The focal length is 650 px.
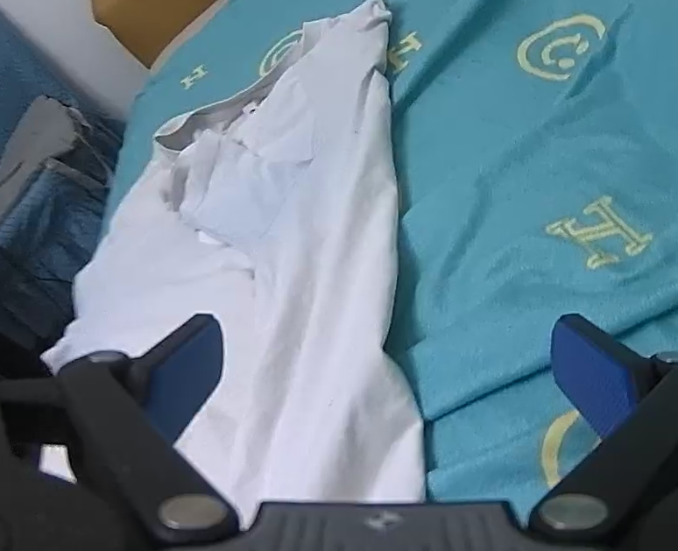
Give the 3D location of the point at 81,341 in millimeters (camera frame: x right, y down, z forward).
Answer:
(-251, 70, 603)

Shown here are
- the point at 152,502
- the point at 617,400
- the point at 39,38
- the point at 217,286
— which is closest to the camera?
the point at 152,502

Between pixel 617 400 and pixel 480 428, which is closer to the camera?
pixel 617 400

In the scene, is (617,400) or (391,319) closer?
(617,400)

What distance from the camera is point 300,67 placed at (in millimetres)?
577

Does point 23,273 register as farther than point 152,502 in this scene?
Yes

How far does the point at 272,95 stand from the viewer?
580mm

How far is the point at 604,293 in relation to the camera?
0.29 m

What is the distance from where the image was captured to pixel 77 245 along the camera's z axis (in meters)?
1.12

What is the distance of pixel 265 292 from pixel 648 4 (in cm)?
32.6

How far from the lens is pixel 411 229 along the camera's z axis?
0.40m

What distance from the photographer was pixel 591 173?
0.34 m

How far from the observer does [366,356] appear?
0.33 metres

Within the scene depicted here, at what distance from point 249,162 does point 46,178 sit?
684 mm

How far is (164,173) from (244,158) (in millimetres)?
171

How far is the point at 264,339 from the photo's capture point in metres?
0.39

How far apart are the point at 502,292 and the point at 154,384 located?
0.25 meters

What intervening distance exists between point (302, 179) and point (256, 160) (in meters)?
0.06

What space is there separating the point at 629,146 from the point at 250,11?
0.65 metres

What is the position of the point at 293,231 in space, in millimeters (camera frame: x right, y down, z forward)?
(-31, -30, 447)

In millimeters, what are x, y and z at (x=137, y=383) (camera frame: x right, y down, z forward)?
(-32, 18, 102)

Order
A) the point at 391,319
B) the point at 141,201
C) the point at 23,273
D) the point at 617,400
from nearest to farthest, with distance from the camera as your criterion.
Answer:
the point at 617,400, the point at 391,319, the point at 141,201, the point at 23,273

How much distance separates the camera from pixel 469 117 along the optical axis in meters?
0.44
